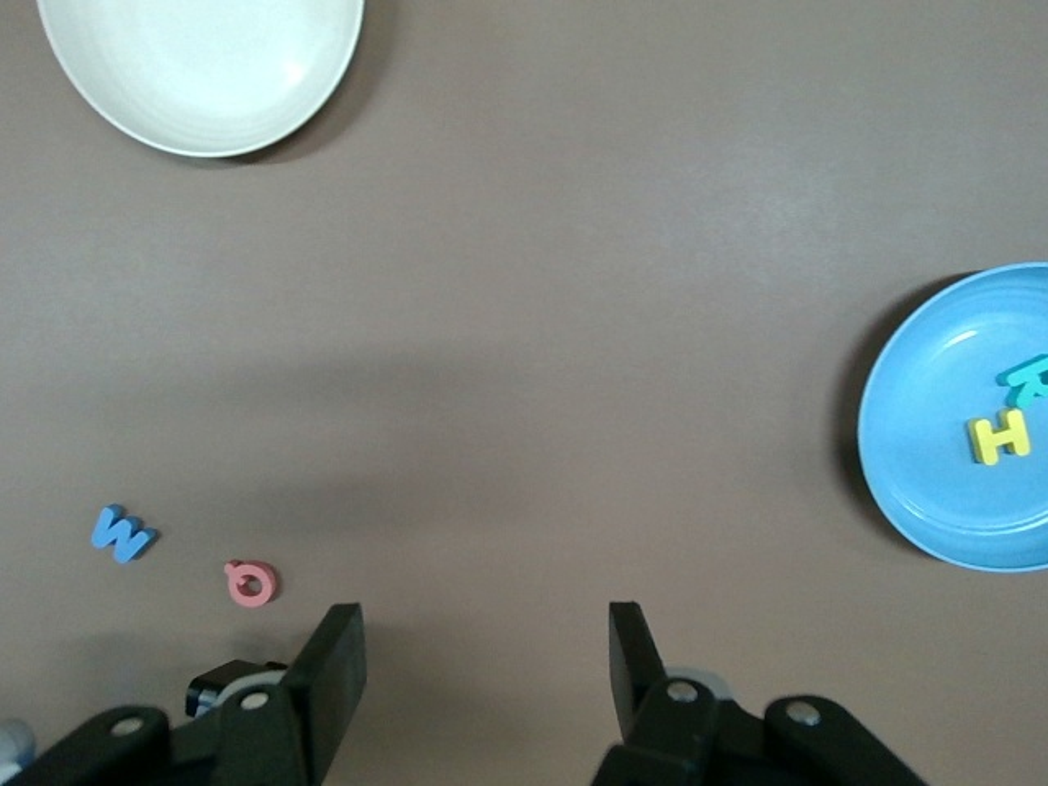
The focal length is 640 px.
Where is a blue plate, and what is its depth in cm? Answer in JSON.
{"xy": [973, 514], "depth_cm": 41.7}
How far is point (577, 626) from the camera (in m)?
0.45
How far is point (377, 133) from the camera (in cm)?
40.7
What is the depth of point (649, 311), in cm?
41.7
